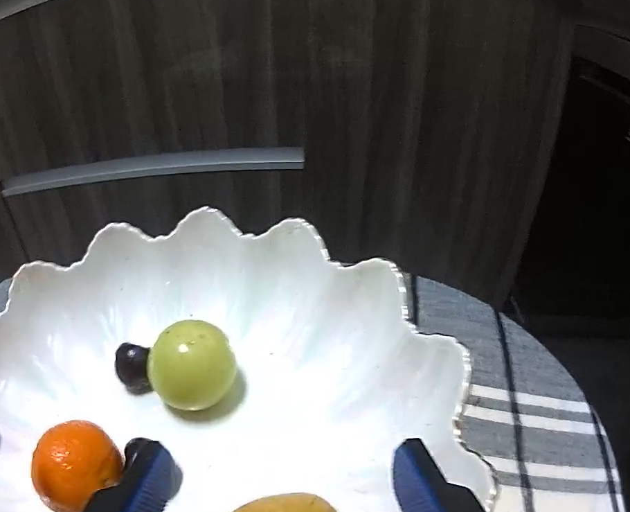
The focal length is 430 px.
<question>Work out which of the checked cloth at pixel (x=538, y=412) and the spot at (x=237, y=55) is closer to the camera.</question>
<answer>checked cloth at pixel (x=538, y=412)</answer>
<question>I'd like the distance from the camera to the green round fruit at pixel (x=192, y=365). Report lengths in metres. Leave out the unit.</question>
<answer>0.199</answer>
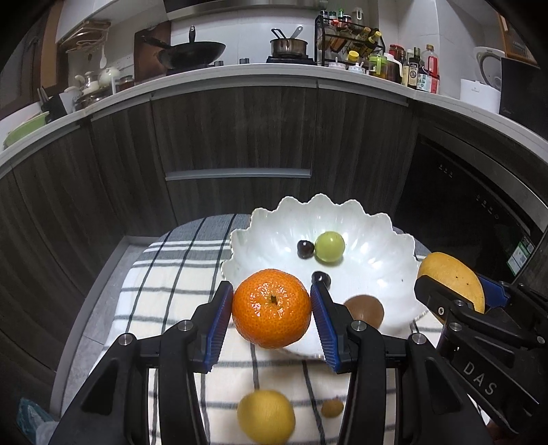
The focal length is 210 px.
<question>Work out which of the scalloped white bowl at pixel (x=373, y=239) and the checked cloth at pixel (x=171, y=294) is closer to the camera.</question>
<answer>checked cloth</answer>
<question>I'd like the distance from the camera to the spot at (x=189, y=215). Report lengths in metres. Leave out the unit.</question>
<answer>0.896</answer>
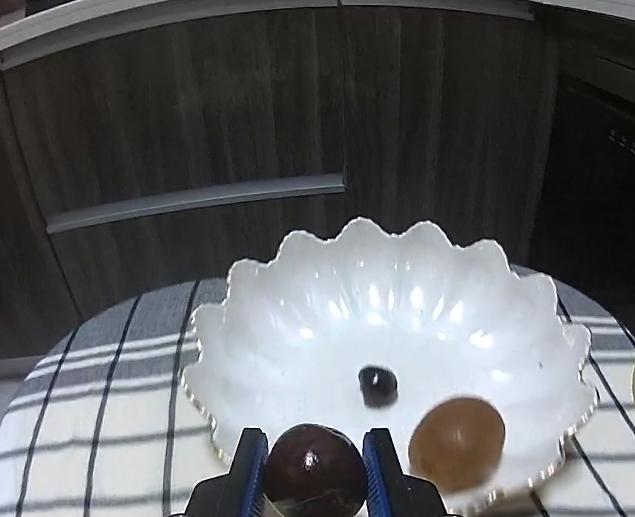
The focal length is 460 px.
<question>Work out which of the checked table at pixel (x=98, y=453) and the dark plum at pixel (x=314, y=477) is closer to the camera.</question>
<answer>dark plum</answer>
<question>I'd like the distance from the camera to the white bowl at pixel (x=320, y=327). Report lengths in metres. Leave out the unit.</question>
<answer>0.389</answer>
